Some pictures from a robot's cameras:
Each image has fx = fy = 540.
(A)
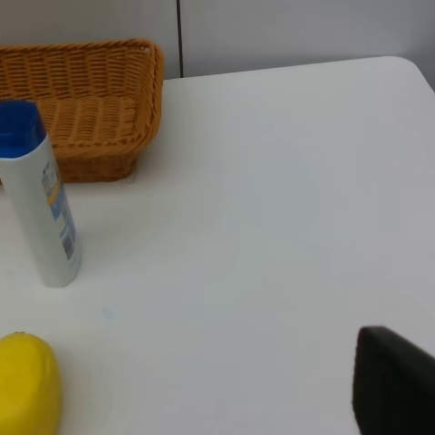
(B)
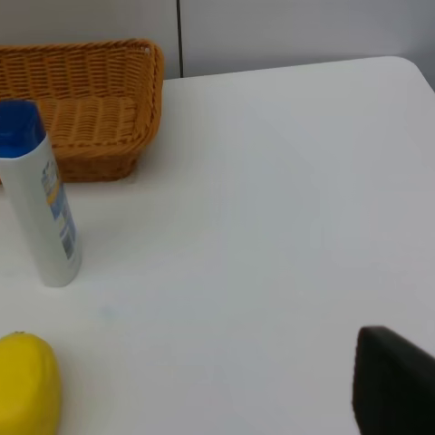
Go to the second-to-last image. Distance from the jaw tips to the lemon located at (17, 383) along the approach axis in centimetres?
approx. 19.1 centimetres
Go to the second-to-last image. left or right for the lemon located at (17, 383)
left
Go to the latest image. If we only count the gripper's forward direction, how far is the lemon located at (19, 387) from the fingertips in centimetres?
approx. 18.9 centimetres
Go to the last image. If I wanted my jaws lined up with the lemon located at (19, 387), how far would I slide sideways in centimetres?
left 8.4 centimetres
